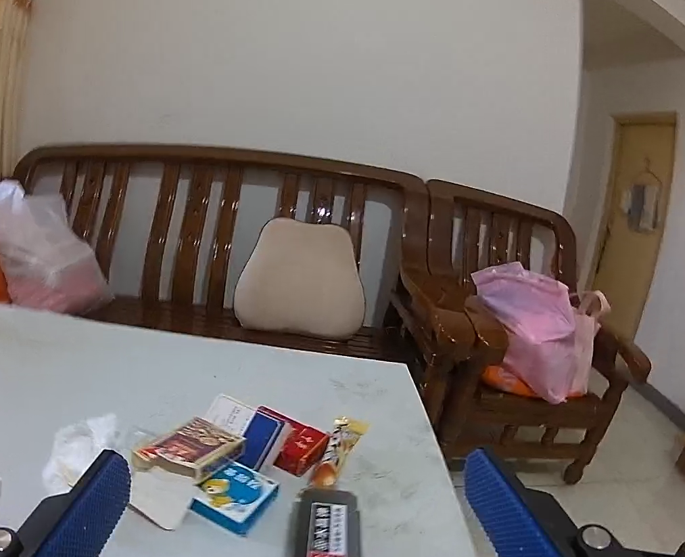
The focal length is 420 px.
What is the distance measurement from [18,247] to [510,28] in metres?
2.012

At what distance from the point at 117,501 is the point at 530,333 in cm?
110.7

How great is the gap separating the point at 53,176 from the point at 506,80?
1.928 meters

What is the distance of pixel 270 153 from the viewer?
4.895 feet

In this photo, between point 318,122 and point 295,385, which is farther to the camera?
point 318,122

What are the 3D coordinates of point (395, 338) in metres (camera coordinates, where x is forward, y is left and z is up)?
(1.462, -0.188, -0.210)

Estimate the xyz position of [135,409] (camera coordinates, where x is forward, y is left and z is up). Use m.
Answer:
(0.424, 0.240, -0.147)

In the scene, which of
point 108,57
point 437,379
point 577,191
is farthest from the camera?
point 577,191

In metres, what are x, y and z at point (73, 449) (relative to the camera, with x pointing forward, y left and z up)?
(0.291, 0.239, -0.147)

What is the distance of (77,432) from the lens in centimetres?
30.6

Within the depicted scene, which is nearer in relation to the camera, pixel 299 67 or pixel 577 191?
pixel 299 67

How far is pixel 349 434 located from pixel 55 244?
1151 mm

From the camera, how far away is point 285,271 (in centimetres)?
132.1

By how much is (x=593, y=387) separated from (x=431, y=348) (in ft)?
2.125

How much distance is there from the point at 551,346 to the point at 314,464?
0.851 meters

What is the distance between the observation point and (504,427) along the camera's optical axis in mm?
1130

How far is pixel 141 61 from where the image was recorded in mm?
1377

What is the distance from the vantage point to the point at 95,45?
132.4 centimetres

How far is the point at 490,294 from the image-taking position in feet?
4.016

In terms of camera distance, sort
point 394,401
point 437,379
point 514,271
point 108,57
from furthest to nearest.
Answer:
point 108,57, point 514,271, point 437,379, point 394,401

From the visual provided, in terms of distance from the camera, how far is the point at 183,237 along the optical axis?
145.0 centimetres

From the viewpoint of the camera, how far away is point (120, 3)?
4.232 feet

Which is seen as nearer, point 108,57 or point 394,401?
point 394,401
